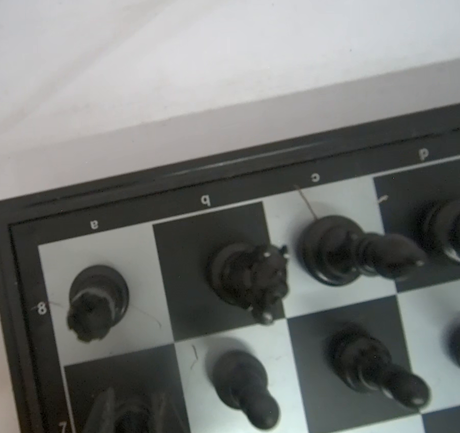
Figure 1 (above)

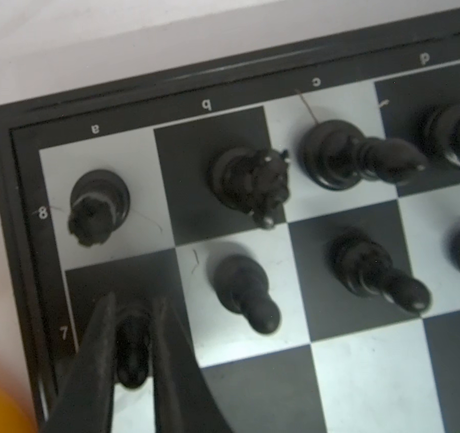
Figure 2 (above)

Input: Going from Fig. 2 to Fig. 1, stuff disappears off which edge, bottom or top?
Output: bottom
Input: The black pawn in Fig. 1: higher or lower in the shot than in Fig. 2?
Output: lower
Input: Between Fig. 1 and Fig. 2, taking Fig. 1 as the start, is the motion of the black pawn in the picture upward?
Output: yes
